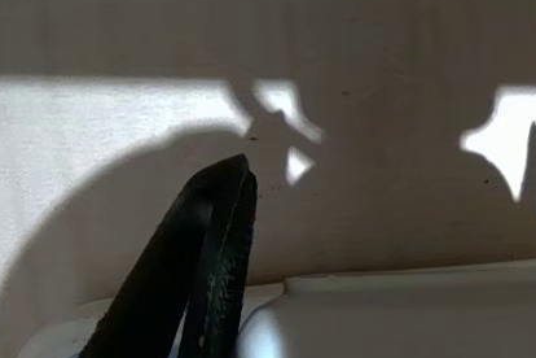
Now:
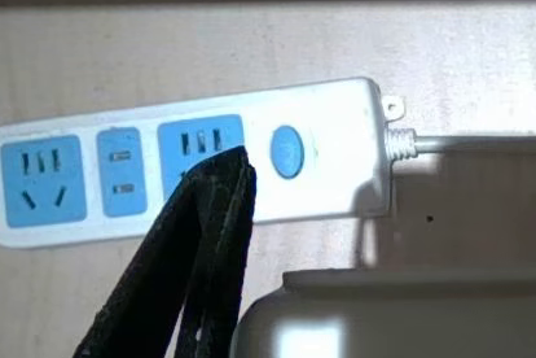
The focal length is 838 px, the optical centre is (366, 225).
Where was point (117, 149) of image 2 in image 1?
out of view
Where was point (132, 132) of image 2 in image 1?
out of view
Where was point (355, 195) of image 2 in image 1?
out of view
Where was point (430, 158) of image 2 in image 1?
out of view
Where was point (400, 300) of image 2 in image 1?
on the gripper
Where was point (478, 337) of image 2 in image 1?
on the gripper
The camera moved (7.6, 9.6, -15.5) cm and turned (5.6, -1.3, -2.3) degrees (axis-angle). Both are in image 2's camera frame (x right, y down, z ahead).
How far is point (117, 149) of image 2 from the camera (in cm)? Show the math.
In image 1: out of view, so can't triangulate
Depth by eye ≈ 33.1 cm
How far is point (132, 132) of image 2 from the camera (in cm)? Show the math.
In image 1: out of view, so can't triangulate
Depth by eye ≈ 33.0 cm
